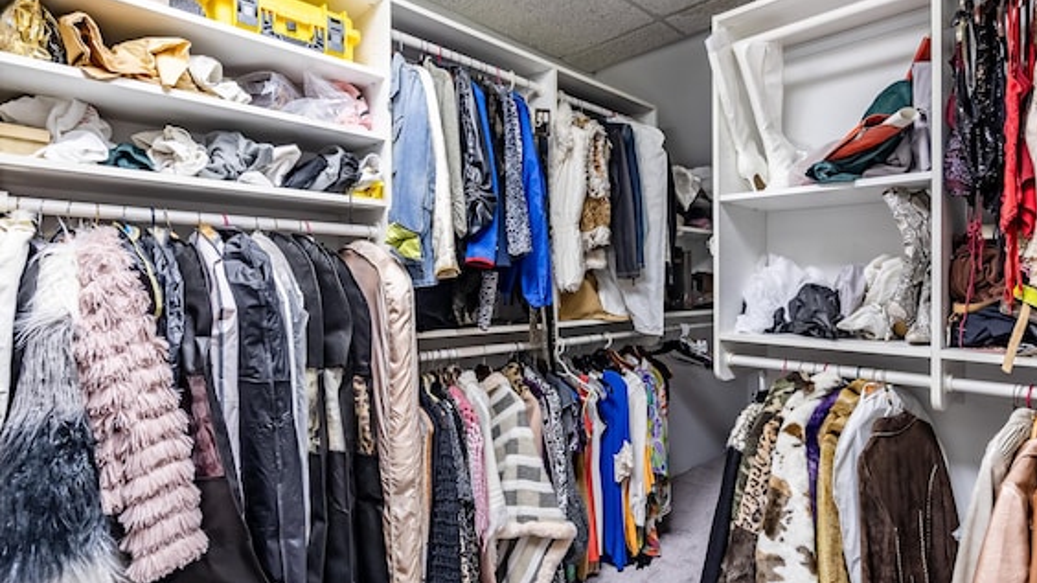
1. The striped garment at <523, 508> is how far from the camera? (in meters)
2.289m
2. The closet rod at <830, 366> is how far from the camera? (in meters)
2.009m
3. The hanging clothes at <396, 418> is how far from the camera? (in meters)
1.929m
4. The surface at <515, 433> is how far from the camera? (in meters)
2.324m
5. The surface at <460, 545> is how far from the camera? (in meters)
2.101m
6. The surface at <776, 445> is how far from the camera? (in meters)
1.875m
